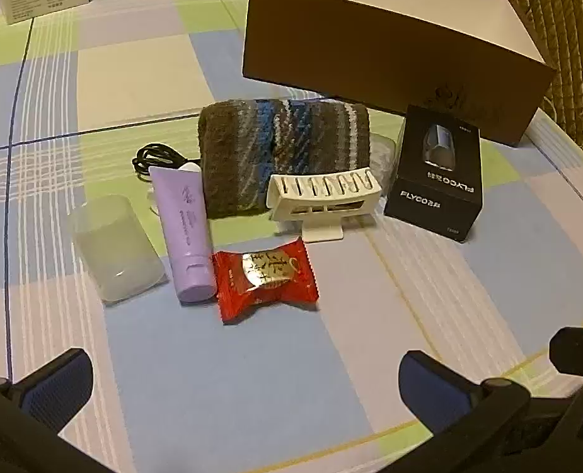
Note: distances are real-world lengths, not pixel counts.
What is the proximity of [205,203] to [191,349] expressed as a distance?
120 millimetres

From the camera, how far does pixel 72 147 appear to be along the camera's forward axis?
0.411 metres

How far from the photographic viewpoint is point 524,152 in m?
0.518

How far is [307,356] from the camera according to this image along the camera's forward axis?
31.2 cm

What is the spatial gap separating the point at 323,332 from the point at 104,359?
0.152m

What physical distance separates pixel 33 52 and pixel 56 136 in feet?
0.620

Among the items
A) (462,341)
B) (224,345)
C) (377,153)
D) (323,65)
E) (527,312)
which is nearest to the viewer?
(224,345)

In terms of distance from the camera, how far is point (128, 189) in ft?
1.272

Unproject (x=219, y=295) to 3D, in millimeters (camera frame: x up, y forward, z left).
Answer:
(-41, 319, 49)

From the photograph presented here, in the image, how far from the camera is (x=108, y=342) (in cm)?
29.4

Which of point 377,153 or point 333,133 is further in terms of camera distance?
point 377,153

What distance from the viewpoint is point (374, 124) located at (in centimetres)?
50.2

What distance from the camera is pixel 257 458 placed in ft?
0.859

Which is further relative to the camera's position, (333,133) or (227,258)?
(333,133)

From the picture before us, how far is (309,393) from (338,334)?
0.050 meters

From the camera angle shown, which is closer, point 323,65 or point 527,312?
point 527,312

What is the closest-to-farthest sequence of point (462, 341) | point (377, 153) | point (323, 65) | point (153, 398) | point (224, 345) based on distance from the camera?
1. point (153, 398)
2. point (224, 345)
3. point (462, 341)
4. point (377, 153)
5. point (323, 65)

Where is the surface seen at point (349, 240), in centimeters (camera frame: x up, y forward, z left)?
(-0.3, 38.5, -4.8)

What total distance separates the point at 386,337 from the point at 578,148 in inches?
17.26

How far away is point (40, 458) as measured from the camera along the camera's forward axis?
0.062m

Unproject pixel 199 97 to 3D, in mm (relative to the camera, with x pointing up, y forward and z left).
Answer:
(151, 486, 97)

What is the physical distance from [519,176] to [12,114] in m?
0.559

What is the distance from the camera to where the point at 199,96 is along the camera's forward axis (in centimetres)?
48.6
